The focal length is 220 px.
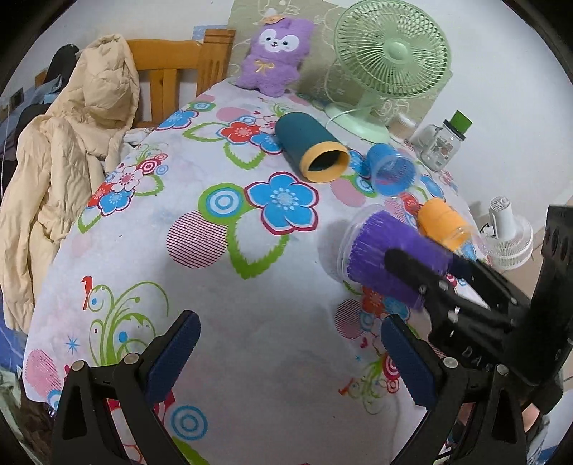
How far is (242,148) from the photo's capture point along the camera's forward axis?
0.890ft

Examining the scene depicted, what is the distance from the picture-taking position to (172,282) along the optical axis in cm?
15.9

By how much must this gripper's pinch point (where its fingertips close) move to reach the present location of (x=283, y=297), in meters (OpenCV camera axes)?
(-0.004, 0.005, 0.051)

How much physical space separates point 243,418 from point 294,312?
0.314 ft

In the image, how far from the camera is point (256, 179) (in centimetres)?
24.6

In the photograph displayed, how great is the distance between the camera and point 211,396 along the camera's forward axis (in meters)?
0.124

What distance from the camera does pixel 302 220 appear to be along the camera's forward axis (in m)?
0.232

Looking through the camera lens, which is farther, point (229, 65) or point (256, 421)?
point (229, 65)

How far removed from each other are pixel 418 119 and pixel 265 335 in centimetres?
68.0

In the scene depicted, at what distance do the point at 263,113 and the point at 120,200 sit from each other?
0.951 feet

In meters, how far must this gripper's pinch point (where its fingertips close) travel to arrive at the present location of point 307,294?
0.061

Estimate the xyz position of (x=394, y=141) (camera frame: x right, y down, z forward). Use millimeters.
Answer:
(275, -284, 479)

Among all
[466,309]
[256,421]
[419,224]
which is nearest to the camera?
[466,309]

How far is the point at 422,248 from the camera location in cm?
14.9

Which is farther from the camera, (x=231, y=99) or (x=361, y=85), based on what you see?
(x=231, y=99)

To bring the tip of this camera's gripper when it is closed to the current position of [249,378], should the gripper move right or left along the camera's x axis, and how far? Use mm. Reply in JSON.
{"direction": "left", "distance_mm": 29}

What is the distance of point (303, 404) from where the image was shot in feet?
0.453

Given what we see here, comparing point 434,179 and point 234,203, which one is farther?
point 434,179

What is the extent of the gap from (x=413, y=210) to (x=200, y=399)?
0.374 meters

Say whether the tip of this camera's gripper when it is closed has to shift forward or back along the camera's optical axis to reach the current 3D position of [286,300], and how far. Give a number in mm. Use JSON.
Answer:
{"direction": "forward", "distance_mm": 50}

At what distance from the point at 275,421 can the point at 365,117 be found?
55.9cm

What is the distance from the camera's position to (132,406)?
40 mm

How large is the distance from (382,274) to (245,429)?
15.6 centimetres

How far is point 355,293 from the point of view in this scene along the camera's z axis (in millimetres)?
202

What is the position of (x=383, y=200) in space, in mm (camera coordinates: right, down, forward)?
(139, -72, 299)

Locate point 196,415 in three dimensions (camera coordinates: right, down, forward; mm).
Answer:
(-65, 117, 113)

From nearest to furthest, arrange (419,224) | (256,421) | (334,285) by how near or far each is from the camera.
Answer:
(256,421) → (334,285) → (419,224)
